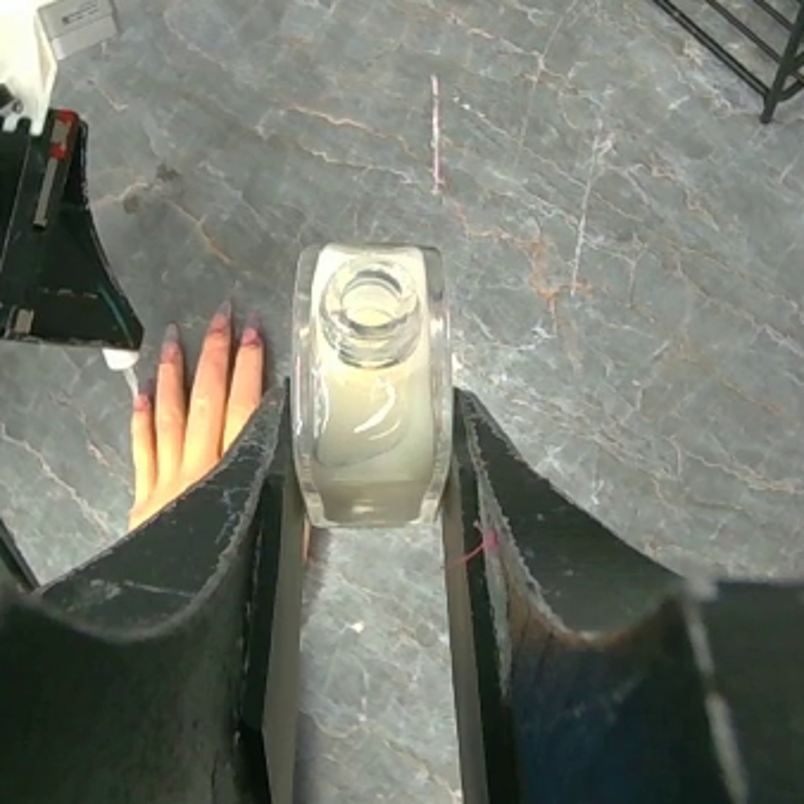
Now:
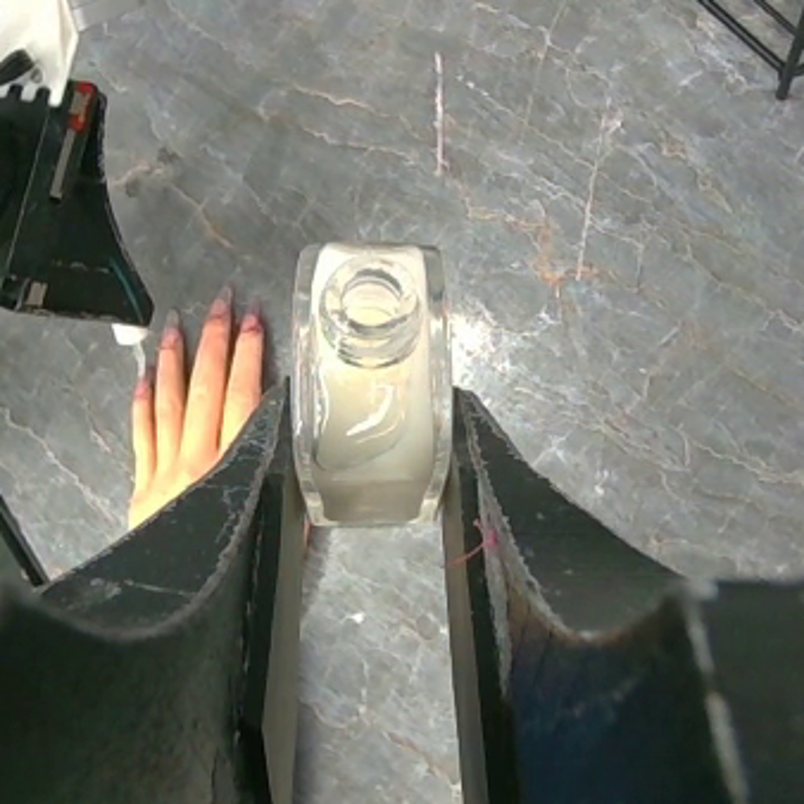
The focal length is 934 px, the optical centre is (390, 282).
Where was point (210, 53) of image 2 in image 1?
[209, 73]
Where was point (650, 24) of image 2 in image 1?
[639, 51]
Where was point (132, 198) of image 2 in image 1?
[130, 214]
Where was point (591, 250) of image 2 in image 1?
[585, 267]
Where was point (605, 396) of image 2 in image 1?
[599, 407]
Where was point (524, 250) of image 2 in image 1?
[520, 267]
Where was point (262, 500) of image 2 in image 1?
on the gripper
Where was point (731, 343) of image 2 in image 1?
[720, 356]
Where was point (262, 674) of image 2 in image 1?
on the gripper
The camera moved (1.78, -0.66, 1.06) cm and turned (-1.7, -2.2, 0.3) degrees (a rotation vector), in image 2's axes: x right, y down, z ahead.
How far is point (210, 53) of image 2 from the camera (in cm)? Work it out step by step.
In image 1: (209, 73)
Lens distortion: small
Without the rotation = (209, 73) rotated by (1.7, 2.2, -0.3) degrees = (244, 46)
Disparity in x = 244 − 210 = 34 px
Pixels from centre = 244 − 390 = -146 px
Depth = (focal length × move right − pixels from centre × move ahead) ÷ disparity = (934 × 1.78 − (-146) × 1.06) ÷ 34 = (1662.52 − (-154.76)) ÷ 34 = 1817.28 ÷ 34 = 53.4 cm
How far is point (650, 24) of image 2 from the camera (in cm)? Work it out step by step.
In image 1: (639, 51)
Lens distortion: small
Without the rotation = (639, 51) rotated by (1.7, 2.2, -0.3) degrees = (679, 17)
Disparity in x = 679 − 650 = 29 px
Pixels from centre = 679 − 390 = 289 px
Depth = (focal length × move right − pixels from centre × move ahead) ÷ disparity = (934 × 1.78 − 289 × 1.06) ÷ 29 = (1662.52 − 306.34) ÷ 29 = 1356.18 ÷ 29 = 46.8 cm
